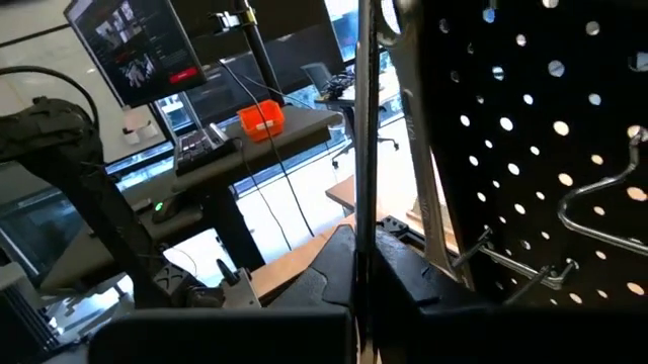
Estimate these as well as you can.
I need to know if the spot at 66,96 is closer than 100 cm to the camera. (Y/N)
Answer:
N
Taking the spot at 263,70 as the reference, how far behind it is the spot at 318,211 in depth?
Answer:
120 cm
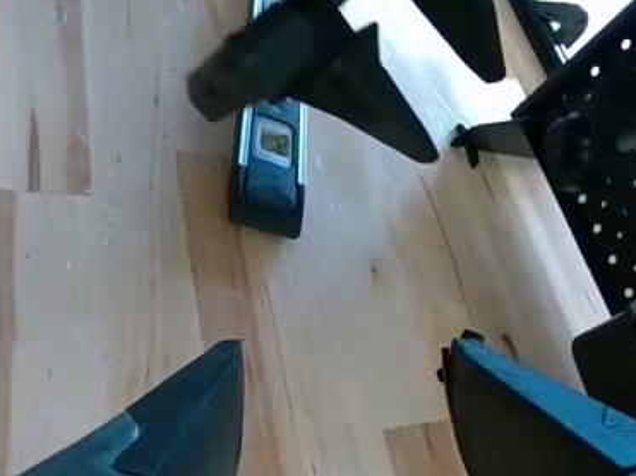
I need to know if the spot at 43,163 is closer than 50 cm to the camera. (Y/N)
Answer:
Y
